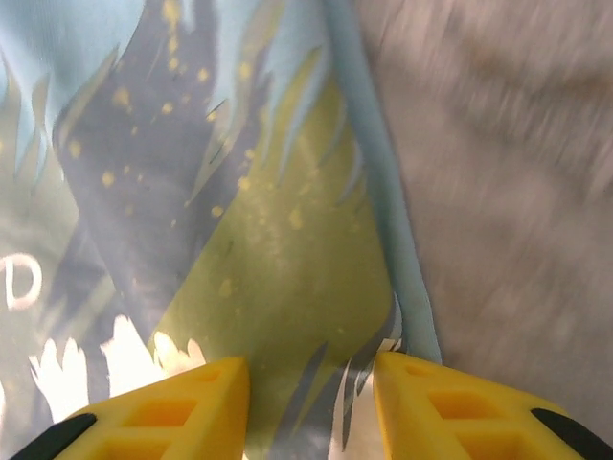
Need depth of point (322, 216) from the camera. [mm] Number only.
88
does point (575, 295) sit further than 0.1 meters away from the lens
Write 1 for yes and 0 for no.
0
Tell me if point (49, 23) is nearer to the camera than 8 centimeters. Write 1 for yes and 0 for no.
0
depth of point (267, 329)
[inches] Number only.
3.7
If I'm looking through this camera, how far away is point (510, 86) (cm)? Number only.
6.8
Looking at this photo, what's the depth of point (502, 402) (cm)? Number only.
6.6
